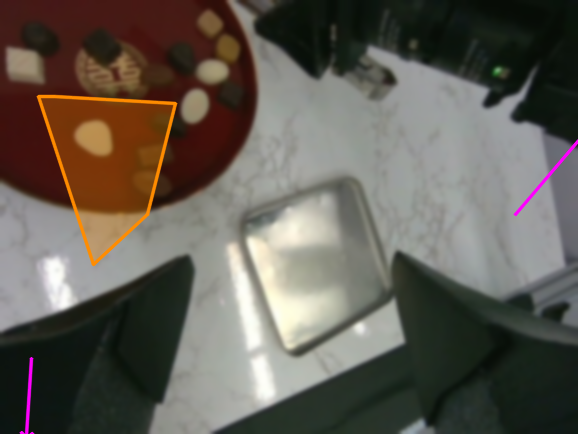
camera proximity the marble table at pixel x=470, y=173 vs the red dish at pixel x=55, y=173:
The red dish
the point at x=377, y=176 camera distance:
52 cm
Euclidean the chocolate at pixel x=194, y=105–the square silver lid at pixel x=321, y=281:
26 cm
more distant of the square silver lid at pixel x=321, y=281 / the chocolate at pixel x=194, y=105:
The square silver lid
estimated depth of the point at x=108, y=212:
33 cm
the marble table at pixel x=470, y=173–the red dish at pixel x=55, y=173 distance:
60 cm
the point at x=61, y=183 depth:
34 cm
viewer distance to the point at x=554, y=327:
7 cm
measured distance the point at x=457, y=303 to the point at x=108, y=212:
33 cm
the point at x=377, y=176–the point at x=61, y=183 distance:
39 cm
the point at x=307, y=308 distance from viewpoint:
45 cm
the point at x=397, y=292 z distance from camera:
14 cm
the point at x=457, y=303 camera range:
9 cm
